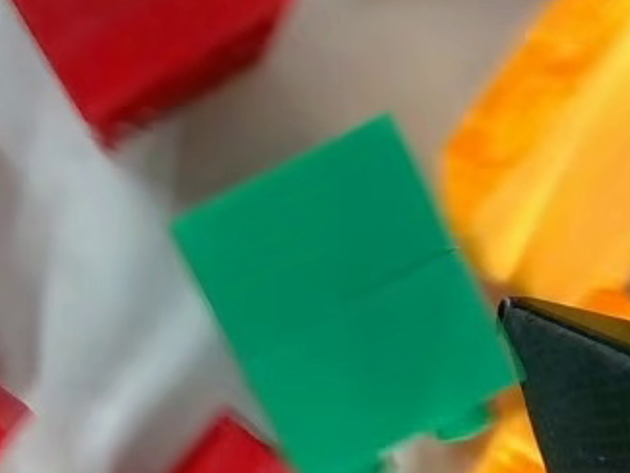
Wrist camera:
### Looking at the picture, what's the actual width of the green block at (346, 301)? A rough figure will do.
About 29 mm.

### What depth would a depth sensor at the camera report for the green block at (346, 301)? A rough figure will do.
About 91 mm.

